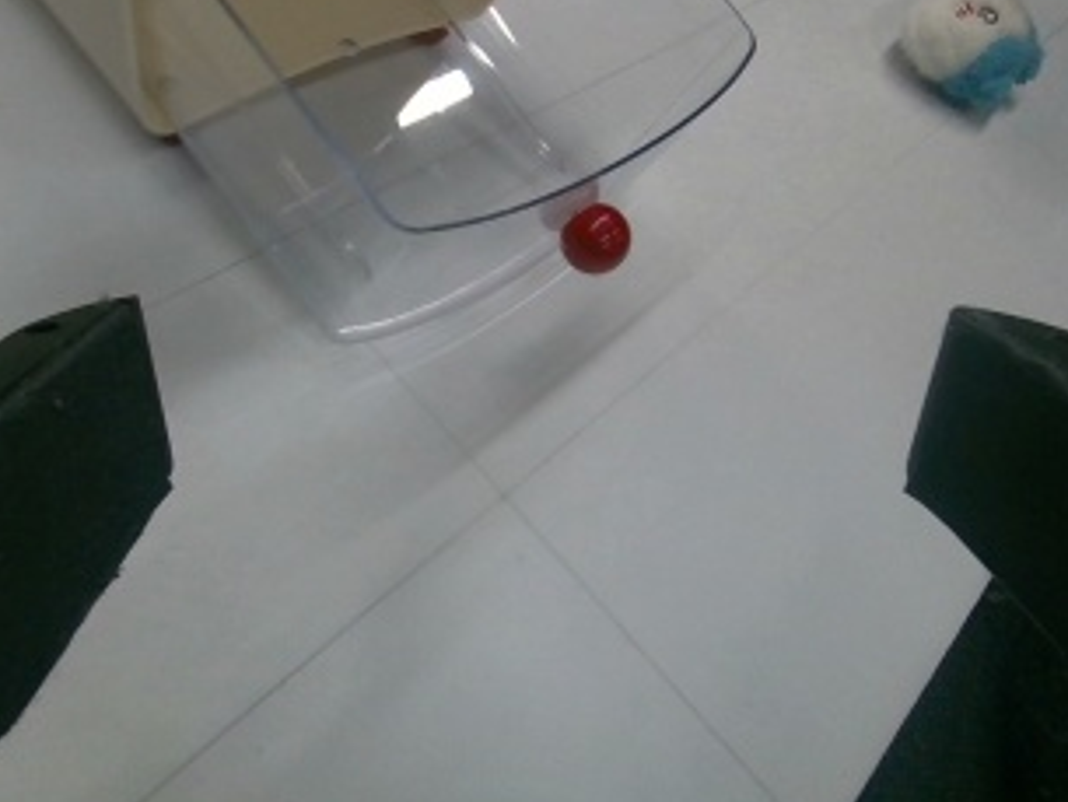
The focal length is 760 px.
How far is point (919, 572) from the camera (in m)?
0.210
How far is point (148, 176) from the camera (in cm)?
20.5
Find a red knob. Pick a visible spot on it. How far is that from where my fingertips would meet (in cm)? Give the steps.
Where the fingertips would meet: at (520, 366), depth ≈ 10.8 cm
Red knob: at (597, 232), depth ≈ 17.9 cm
Ahead = object depth - fingertip depth = 17.9 - 10.8 = 7.1 cm
Right of the fingertips ≈ 2.1 cm
Down from the fingertips ≈ -3.5 cm
Total distance = √(ahead² + right² + down²) = √(7.1² + 2.1² + (-3.5)²) = 8.2 cm
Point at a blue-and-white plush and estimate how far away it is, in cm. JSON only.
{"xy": [968, 40], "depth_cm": 30.2}
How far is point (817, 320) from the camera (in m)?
0.244
